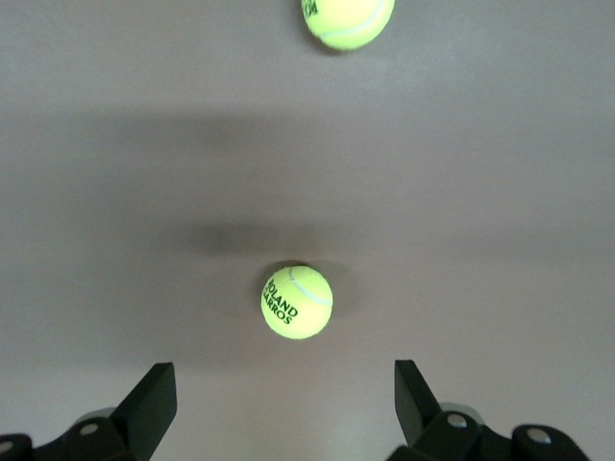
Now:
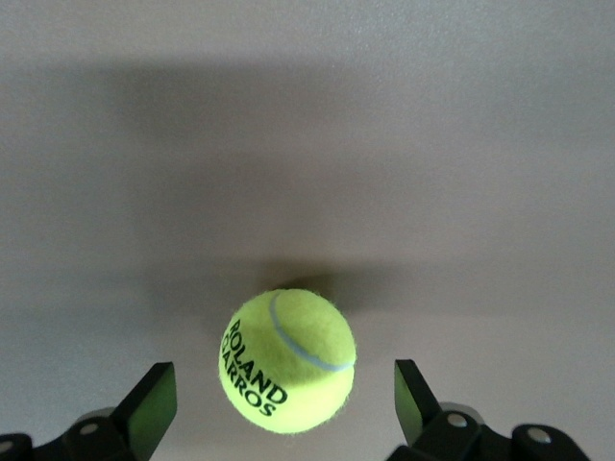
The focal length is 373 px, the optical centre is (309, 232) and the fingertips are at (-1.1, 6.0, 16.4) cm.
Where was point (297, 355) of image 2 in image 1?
[302, 293]
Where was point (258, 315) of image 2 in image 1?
[283, 276]
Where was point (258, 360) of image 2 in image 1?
[284, 295]
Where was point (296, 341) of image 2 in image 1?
[302, 287]
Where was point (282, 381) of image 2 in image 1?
[295, 305]
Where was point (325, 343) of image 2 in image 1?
[316, 289]
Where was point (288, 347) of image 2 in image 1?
[298, 289]
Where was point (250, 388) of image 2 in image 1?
[279, 309]
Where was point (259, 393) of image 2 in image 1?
[284, 311]
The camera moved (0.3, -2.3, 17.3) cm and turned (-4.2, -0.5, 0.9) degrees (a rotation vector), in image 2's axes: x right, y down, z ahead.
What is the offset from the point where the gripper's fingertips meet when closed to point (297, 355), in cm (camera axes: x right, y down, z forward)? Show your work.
Match in image 1: (302, 293)
Lens distortion: small
With the camera's turn undone = (302, 293) rotated by (4.2, 0.5, -0.9) degrees = (306, 265)
Disparity in y = 265 - 355 = -90 px
Pixels from centre = 265 - 232 = 33 px
Depth = (focal length · move down - pixels from centre · move ahead) / disparity = (373 · (-2.3) - 33 · 17.3) / (-90) = (-857.9 - 570.9) / (-90) = -1428.8 / (-90) = 15.9 cm
Right of the camera = (x - centre x) · depth / focal length = (297 - 309) · 15.9 / 373 = -0.5 cm
Down from the camera = (y - centre y) · depth / focal length = (355 - 232) · 15.9 / 373 = 5.2 cm
From the fingertips = (right, down, depth) - fingertips = (-0.5, 5.2, 15.9) - (-1.1, 6.0, 16.4) = (0.6, -0.8, -0.5) cm
Between the fingers? yes
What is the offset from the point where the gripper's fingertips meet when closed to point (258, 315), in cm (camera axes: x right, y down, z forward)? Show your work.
Match in image 1: (283, 276)
Lens distortion: small
With the camera's turn undone = (283, 276) rotated by (4.2, 0.5, -0.9) degrees = (287, 249)
Disparity in y = 249 - 315 = -66 px
Pixels from centre = 249 - 232 = 17 px
Depth = (focal length · move down - pixels from centre · move ahead) / disparity = (373 · (-2.3) - 17 · 17.3) / (-66) = (-857.9 - 294.1) / (-66) = -1152 / (-66) = 17.5 cm
Right of the camera = (x - centre x) · depth / focal length = (258 - 309) · 17.5 / 373 = -2.4 cm
Down from the camera = (y - centre y) · depth / focal length = (315 - 232) · 17.5 / 373 = 3.9 cm
From the fingertips = (right, down, depth) - fingertips = (-2.4, 3.9, 17.5) - (-1.1, 6.0, 16.4) = (-1.3, -2.1, 1.1) cm
Between the fingers? no
